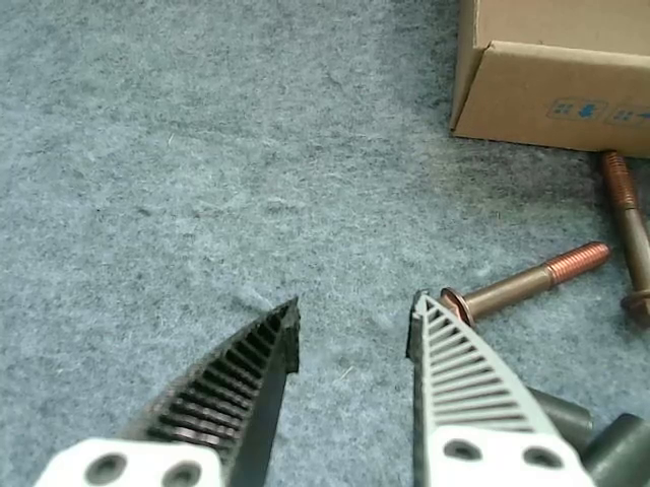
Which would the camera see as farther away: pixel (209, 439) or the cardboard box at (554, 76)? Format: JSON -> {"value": "cardboard box at (554, 76)"}
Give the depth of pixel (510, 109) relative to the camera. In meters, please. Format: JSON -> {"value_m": 0.183}
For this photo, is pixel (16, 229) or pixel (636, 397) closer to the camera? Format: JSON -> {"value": "pixel (636, 397)"}
